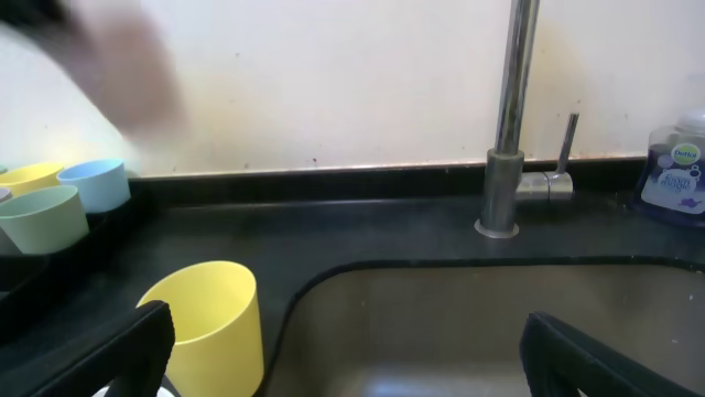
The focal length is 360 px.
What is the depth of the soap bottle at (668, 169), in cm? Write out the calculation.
Actual size ~ 10.5 cm
Edge pixels: (668, 126), (668, 221)
Apparent size = 221 - 126 = 95 px
Depth = focal length * actual size / apparent size = 360 * 10.5 / 95 = 39.8 cm
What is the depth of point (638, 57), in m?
0.41
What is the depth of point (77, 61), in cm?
45.2
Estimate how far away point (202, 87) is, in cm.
45.4
